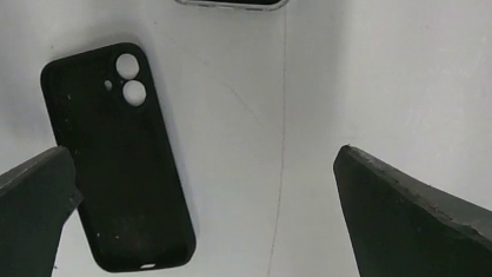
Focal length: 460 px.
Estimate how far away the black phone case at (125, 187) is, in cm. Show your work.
Real span ≈ 15.3 cm
Edges: (89, 52), (147, 268)
Span in pixels = √((147 - 89)² + (268 - 52)²) = 224 px
Distance = focal length × real span / span in pixels = 460 × 15.3 / 224 = 31.4 cm
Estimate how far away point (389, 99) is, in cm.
25.6
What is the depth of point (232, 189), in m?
0.29
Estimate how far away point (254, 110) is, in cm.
27.8
